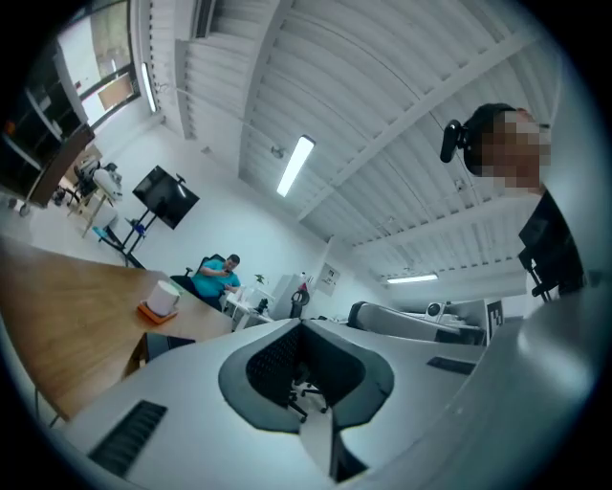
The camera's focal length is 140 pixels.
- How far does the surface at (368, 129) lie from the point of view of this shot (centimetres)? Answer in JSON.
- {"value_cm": 136.5}
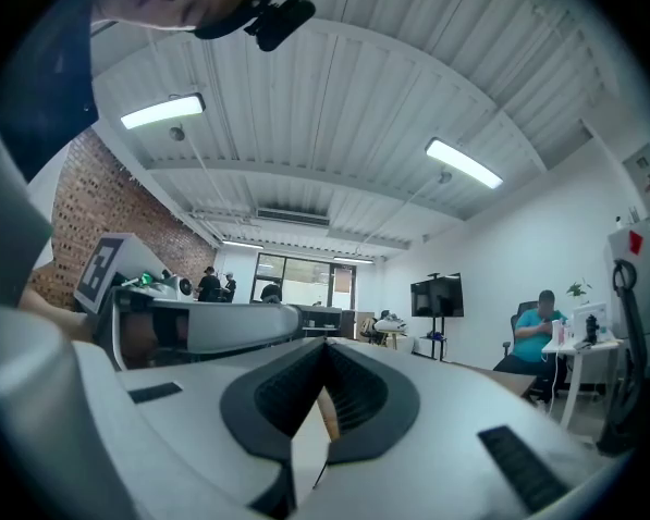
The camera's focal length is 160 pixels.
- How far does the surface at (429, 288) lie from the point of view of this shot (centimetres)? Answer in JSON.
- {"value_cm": 293.0}
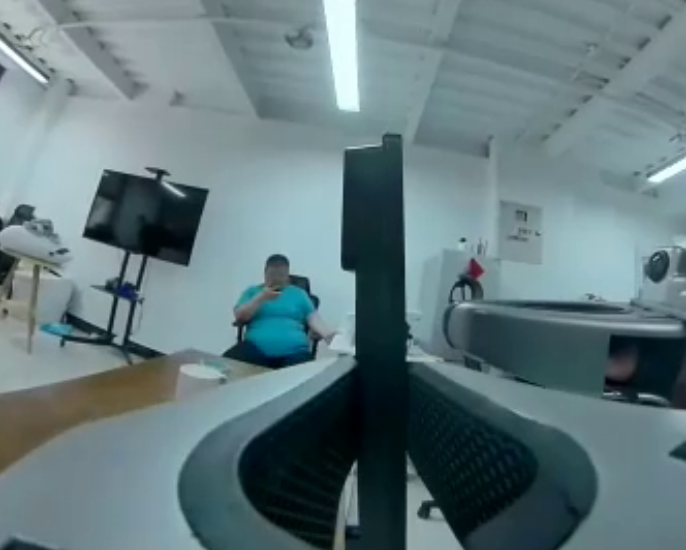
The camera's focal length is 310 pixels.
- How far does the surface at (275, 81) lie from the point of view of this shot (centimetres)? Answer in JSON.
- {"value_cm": 272.7}
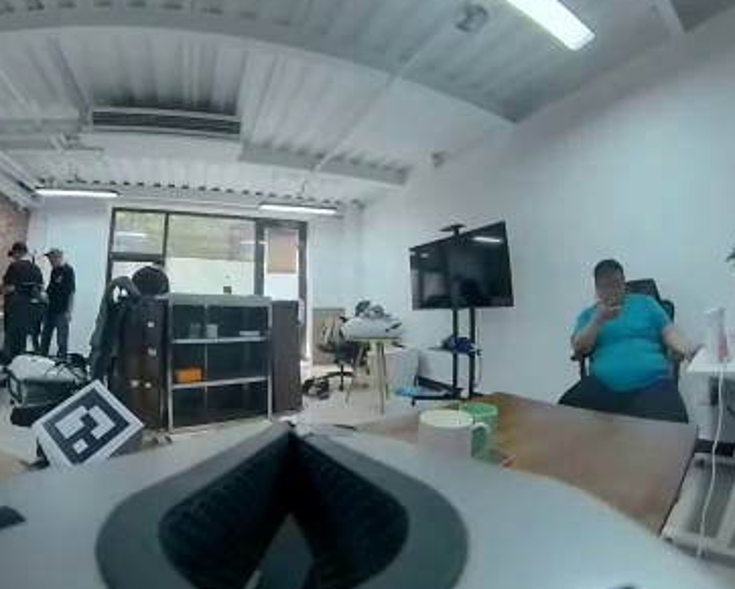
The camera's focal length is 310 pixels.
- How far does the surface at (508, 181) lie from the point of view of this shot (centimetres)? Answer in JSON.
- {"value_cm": 296.4}
